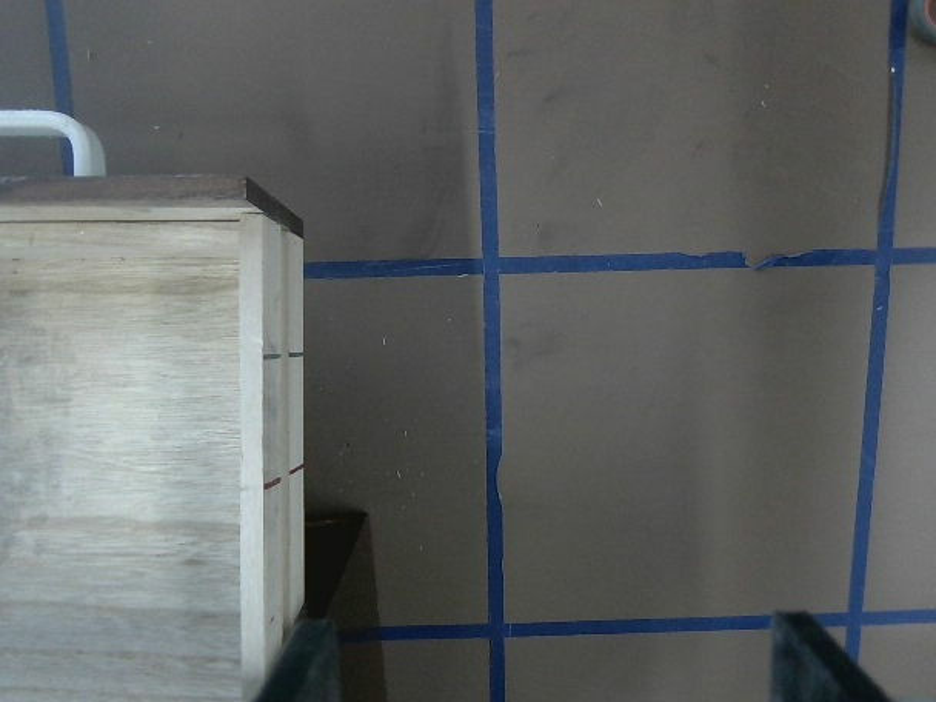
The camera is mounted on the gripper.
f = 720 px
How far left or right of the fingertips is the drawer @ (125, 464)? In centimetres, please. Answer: 18.4 centimetres to the left, approximately.
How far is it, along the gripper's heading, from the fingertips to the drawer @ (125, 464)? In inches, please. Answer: 6.6 inches forward.
